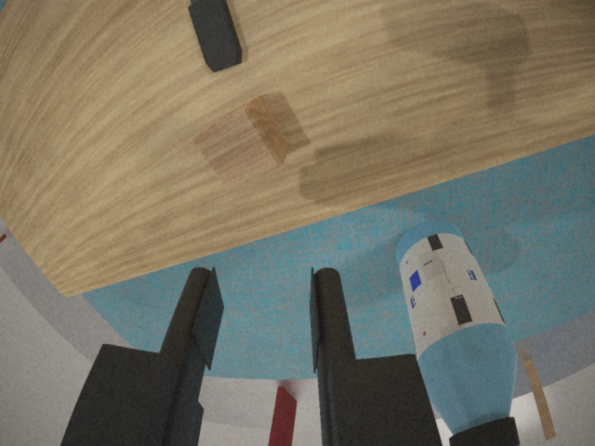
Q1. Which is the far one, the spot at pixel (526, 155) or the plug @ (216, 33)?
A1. The spot at pixel (526, 155).

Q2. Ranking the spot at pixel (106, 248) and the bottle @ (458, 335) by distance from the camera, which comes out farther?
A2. The spot at pixel (106, 248).

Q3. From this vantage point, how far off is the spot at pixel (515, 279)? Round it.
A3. Approximately 7 in.

